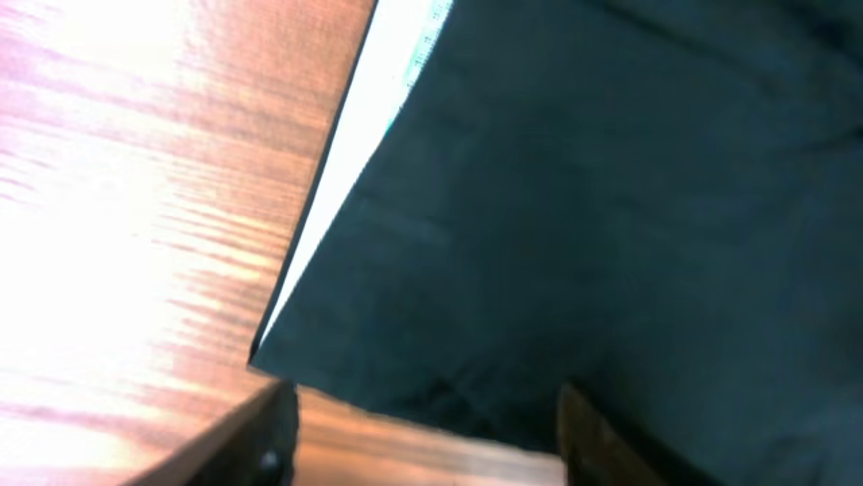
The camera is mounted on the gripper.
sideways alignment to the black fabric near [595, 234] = Right 9 cm.
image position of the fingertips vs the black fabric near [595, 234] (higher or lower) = Lower.
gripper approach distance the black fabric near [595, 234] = 14 cm.
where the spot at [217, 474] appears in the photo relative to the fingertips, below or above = Below.
